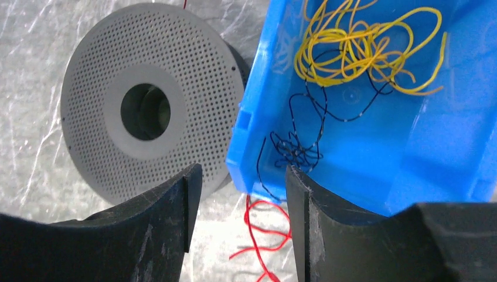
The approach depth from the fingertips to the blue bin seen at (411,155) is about 5.5 cm.
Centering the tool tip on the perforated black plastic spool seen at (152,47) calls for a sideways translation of 8.7 cm left.
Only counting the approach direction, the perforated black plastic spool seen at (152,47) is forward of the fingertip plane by 13.1 cm.
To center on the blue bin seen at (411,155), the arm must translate right.
